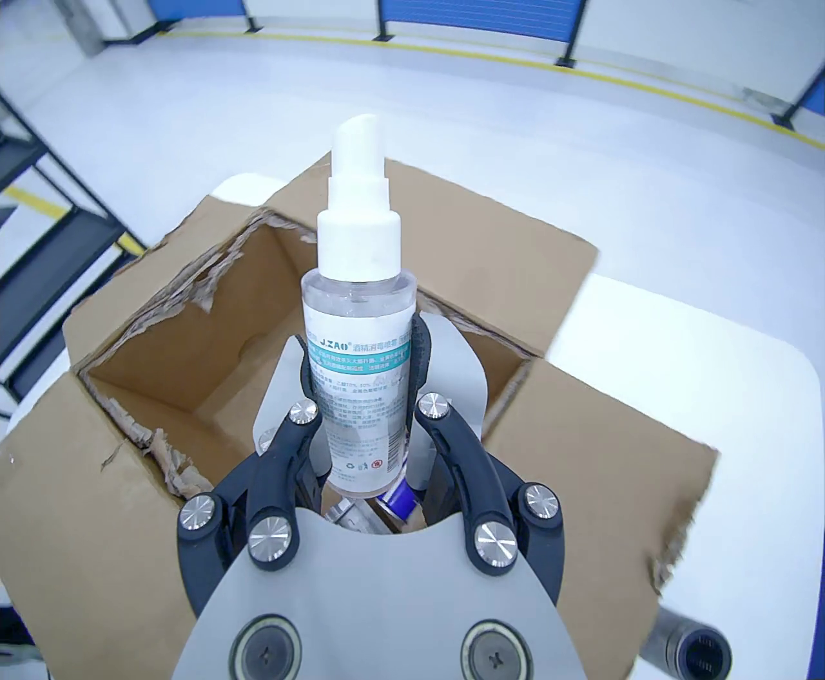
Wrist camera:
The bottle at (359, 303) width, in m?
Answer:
0.036 metres
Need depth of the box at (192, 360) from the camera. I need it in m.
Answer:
0.350 metres
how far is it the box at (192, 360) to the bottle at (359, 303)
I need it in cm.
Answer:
33.9 centimetres
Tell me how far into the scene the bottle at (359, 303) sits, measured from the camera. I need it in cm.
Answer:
9.4 centimetres
